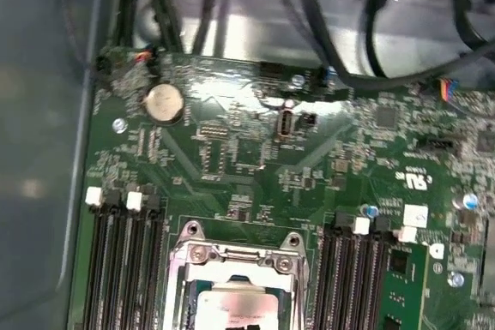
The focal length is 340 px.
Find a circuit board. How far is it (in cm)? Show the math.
Position in the image: (257, 154)
Edges: (78, 225), (485, 261)
Span in pixels = √((485 − 78)² + (261 − 225)²) = 409 px
True span ≈ 22.6 cm
Distance = focal length × true span ÷ span in pixels = 340 × 22.6 ÷ 409 = 18.8 cm
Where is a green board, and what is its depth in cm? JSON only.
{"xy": [221, 169], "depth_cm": 18.7}
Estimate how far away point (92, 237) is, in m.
0.184
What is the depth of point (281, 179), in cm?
18.8
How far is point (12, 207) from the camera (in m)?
0.130
